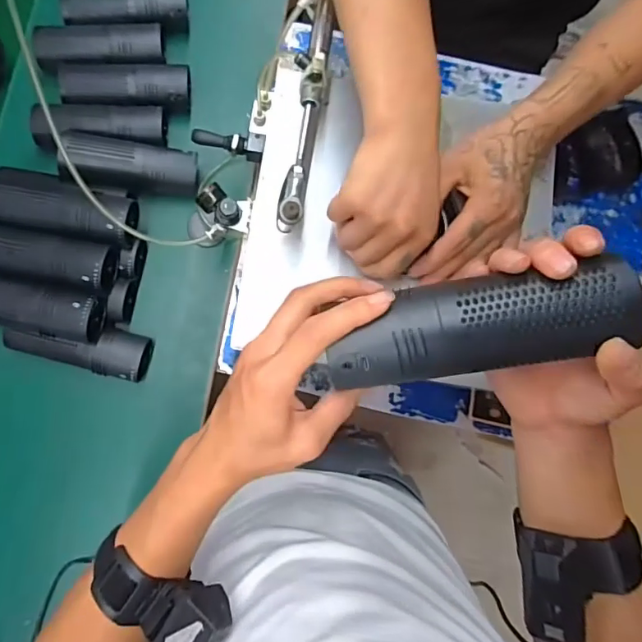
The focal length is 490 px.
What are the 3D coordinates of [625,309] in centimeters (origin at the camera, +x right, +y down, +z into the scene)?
(15.0, -0.8, 27.4)

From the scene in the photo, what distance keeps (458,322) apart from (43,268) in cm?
43.0

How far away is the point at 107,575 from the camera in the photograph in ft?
1.039

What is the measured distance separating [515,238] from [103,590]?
18.13 inches

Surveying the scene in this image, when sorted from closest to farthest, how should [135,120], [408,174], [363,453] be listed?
1. [408,174]
2. [135,120]
3. [363,453]

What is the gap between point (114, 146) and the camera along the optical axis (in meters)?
0.533

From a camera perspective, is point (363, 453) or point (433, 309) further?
point (363, 453)

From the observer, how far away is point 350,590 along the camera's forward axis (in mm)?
333

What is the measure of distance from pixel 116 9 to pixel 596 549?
2.382ft

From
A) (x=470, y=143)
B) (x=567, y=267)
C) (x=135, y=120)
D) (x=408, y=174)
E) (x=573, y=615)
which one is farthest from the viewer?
(x=135, y=120)

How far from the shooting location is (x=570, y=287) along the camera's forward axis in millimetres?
278

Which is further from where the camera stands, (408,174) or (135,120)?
(135,120)

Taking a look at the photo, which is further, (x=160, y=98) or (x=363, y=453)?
(x=363, y=453)

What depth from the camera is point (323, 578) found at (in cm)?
34.4

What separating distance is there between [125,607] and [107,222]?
1.158ft

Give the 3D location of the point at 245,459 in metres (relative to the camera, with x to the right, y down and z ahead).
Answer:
(-0.049, 0.083, 0.306)

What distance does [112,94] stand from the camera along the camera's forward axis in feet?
1.842

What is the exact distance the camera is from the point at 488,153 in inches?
18.06

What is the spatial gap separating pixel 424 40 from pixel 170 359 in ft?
1.505

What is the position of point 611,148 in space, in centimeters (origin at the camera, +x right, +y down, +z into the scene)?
(38.6, -24.1, 71.8)

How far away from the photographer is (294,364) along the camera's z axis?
28.1 cm

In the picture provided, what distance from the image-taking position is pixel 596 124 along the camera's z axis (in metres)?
0.697

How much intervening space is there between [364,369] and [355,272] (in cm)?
22.4
